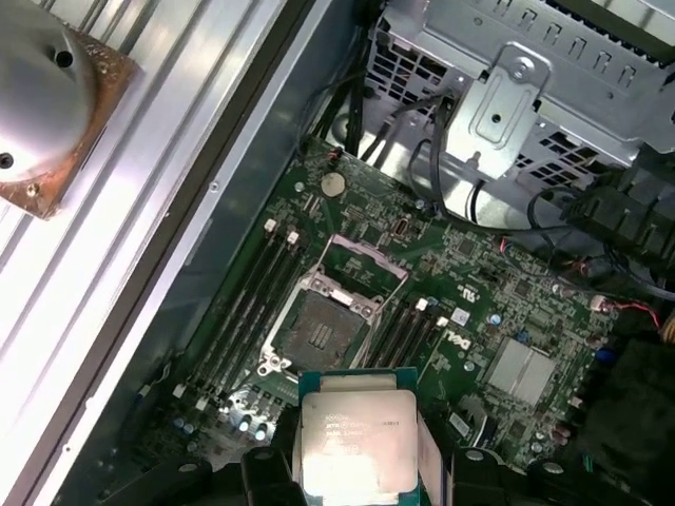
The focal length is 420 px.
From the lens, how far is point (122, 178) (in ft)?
1.193

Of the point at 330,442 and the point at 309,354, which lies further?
the point at 309,354

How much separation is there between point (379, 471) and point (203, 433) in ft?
0.762

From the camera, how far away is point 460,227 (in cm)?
35.0

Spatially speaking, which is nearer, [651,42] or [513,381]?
[651,42]

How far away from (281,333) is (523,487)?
9.97 inches

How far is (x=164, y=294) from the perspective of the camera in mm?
192

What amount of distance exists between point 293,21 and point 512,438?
0.344 m

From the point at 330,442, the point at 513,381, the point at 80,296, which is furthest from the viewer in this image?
the point at 80,296

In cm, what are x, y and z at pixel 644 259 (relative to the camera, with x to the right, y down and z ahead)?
(22.0, 0.1, 29.4)

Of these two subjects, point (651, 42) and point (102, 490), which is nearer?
point (102, 490)

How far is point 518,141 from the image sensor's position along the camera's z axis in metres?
0.271

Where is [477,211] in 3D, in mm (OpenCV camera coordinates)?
(123, -41, 364)

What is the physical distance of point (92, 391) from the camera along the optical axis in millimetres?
190

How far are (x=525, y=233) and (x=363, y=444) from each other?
0.814ft

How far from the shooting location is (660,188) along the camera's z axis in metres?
0.274

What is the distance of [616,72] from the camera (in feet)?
0.892

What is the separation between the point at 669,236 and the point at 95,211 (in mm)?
444

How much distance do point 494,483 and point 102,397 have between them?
17.2 cm

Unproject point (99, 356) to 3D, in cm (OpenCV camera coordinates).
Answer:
(-10.9, 4.5, 19.0)

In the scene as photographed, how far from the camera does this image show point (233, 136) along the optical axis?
19.6cm

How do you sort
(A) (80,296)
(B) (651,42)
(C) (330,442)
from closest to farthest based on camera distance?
(C) (330,442)
(B) (651,42)
(A) (80,296)

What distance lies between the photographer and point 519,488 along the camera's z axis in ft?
0.342
